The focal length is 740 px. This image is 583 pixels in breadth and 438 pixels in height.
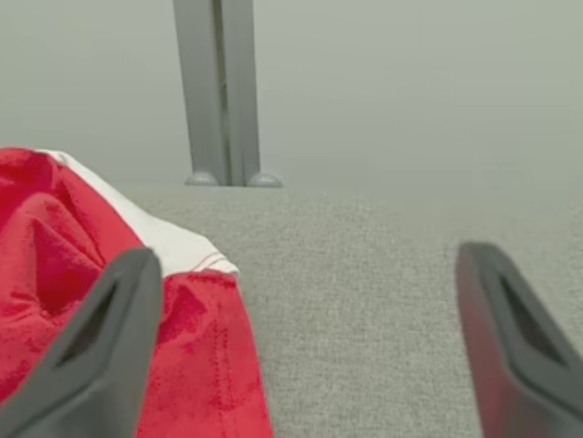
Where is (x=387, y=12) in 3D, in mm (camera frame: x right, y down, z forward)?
(91, -195, 698)

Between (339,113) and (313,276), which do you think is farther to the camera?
(339,113)

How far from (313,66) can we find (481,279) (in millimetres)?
652

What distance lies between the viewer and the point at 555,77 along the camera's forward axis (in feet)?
2.32

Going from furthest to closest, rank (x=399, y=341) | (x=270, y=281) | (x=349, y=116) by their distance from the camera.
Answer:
(x=349, y=116)
(x=270, y=281)
(x=399, y=341)

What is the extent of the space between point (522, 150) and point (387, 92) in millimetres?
148

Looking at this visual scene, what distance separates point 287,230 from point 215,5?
1.235 ft

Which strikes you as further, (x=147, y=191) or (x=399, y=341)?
(x=147, y=191)

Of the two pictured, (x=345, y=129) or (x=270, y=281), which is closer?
(x=270, y=281)

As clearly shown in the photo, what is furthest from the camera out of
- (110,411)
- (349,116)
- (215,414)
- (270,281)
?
(349,116)

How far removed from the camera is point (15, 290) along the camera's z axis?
0.26m

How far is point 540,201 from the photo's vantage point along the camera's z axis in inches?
17.88

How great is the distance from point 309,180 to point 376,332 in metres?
0.47

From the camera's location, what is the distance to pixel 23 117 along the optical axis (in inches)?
31.14

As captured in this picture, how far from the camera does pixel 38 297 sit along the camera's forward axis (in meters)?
0.29

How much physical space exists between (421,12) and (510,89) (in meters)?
0.12

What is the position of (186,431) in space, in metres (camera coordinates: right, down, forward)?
(-0.038, 0.078, 0.272)

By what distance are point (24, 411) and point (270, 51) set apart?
67.7cm

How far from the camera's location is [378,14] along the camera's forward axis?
2.293 feet

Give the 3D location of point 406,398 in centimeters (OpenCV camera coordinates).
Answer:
(4.5, 7.0, 29.2)

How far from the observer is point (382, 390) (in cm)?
29.6

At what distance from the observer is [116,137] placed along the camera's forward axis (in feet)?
2.59

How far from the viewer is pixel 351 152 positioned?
0.77 m
